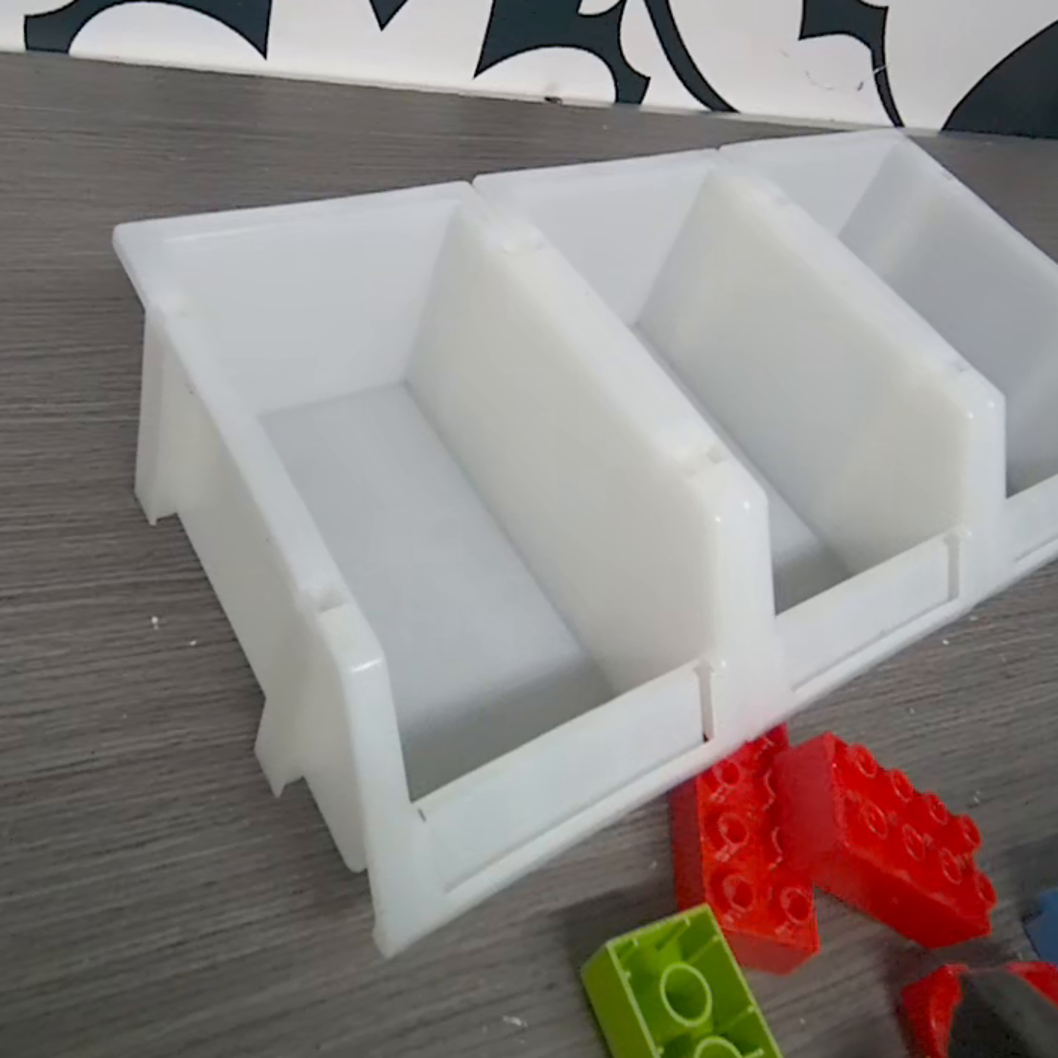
Q1. Seen through the front of a slide of this image, which side holds the long red lego at (x=878, y=836), right or left?
A1. right

Q2. Say the long red lego at (x=878, y=836) is blown leftward. Does it drift toward the middle or the edge of the image?
A2. the middle

